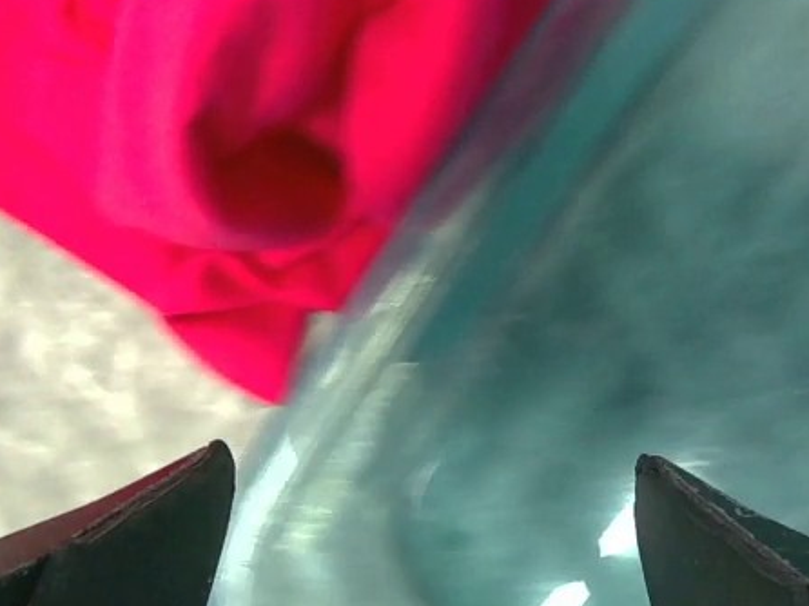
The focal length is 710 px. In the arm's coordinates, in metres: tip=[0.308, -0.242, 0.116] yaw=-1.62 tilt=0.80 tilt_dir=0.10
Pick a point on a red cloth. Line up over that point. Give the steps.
Red cloth: at (218, 120)
Spot straight below the gripper: (490, 407)
Gap right in the picture ≈ -0.050 m
Gap up in the picture ≈ 0.074 m
Picture right, in the arm's axes = (cos(yaw), sin(yaw)) = (cos(-1.62), sin(-1.62)) = (-0.049, -0.999)
Picture up, in the arm's axes = (-sin(yaw), cos(yaw)) = (0.999, -0.049)
Move = gap right × picture right + gap up × picture up = -0.050 × (-0.049, -0.999) + 0.074 × (0.999, -0.049) = (0.076, 0.046) m
Target = tip + move = (0.308, -0.242) + (0.076, 0.046) = (0.384, -0.196) m
Length of the move = √(0.076² + 0.046²) = 0.089 m
Lined up before the move (within 0.02 m)? 0.089 ≥ 0.02, so no
